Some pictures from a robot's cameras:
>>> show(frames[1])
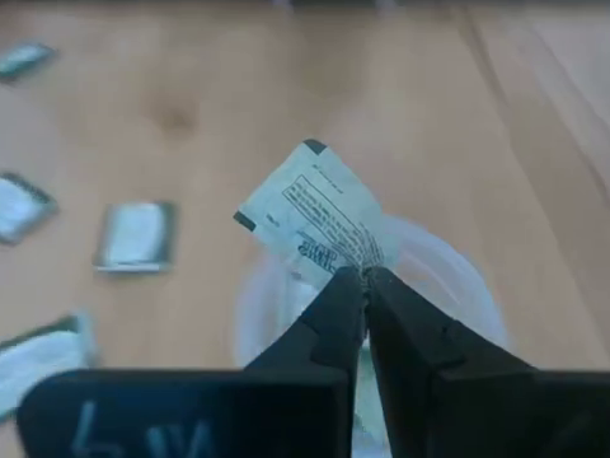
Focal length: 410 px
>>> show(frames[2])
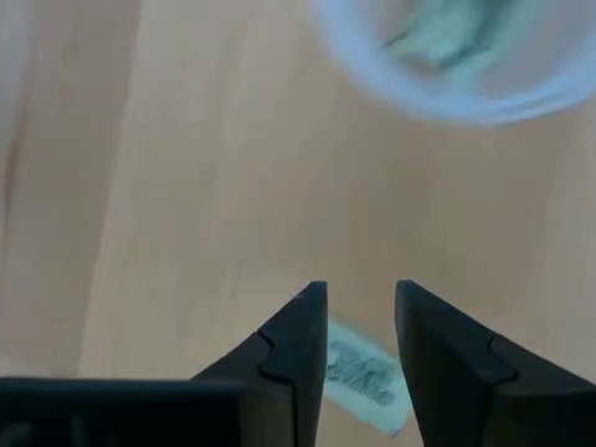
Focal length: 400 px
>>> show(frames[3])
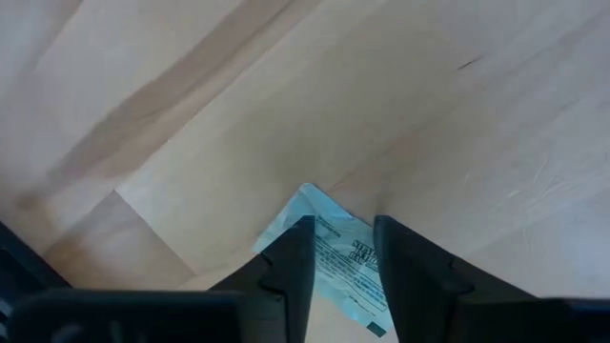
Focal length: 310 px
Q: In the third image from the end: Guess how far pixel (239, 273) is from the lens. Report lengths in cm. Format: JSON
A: {"answer_cm": 24}
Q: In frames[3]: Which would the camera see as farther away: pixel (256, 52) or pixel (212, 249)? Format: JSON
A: {"answer": "pixel (212, 249)"}
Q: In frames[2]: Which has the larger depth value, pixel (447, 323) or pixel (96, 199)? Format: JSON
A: {"answer": "pixel (96, 199)"}
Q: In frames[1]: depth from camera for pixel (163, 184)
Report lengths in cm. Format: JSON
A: {"answer_cm": 28}
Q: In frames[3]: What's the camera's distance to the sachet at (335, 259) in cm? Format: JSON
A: {"answer_cm": 12}
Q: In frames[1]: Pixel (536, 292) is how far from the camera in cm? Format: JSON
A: {"answer_cm": 23}
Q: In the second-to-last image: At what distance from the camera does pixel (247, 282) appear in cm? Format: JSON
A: {"answer_cm": 19}
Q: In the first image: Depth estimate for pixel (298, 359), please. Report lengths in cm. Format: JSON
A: {"answer_cm": 6}
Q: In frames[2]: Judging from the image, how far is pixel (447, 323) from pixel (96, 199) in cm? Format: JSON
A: {"answer_cm": 18}
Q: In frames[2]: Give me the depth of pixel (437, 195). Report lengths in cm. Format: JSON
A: {"answer_cm": 17}
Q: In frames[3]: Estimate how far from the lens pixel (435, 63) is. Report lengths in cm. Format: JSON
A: {"answer_cm": 9}
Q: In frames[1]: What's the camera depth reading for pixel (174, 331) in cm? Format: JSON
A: {"answer_cm": 22}
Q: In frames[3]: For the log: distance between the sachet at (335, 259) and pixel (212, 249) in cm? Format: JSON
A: {"answer_cm": 5}
